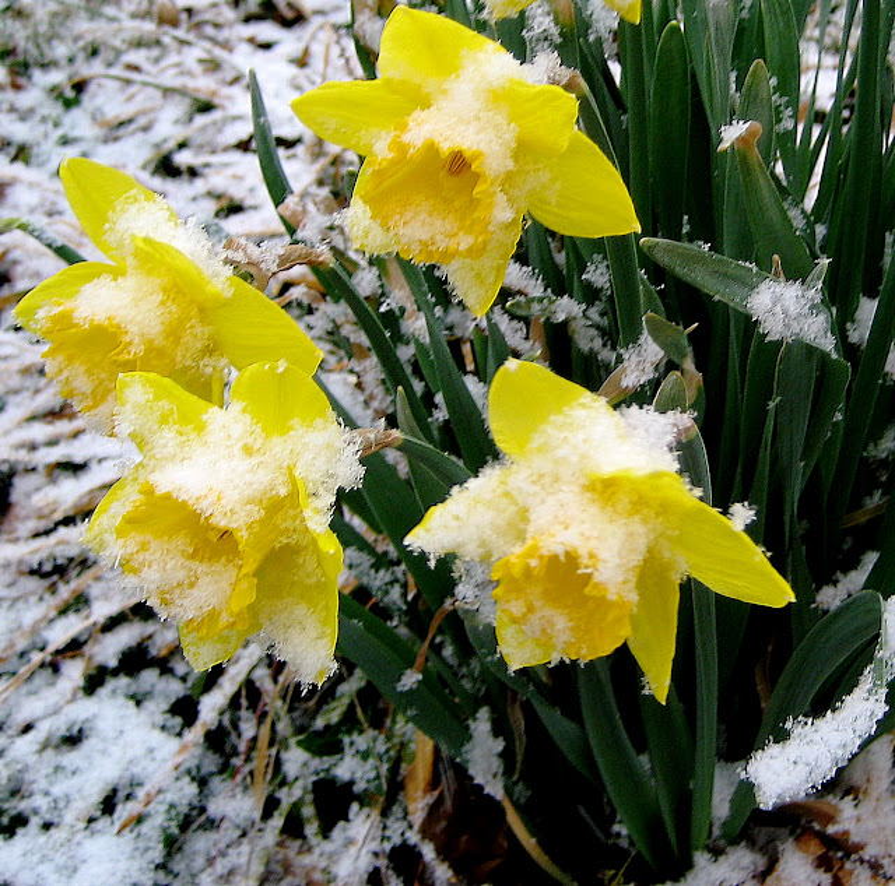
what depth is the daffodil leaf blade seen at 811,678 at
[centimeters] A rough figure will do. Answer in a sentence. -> From where the picture was taken, the daffodil leaf blade seen at 811,678 is about 32 cm away.
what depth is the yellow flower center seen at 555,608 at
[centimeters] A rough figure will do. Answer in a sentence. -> From where the picture was taken, the yellow flower center seen at 555,608 is about 25 cm away.
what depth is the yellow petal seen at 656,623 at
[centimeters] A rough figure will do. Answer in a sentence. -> From where the picture was taken, the yellow petal seen at 656,623 is about 27 cm away.
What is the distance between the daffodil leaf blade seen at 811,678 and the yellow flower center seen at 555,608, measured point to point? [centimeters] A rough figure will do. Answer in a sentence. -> Going straight from the daffodil leaf blade seen at 811,678 to the yellow flower center seen at 555,608 covers 10 cm.
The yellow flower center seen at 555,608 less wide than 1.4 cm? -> Nope
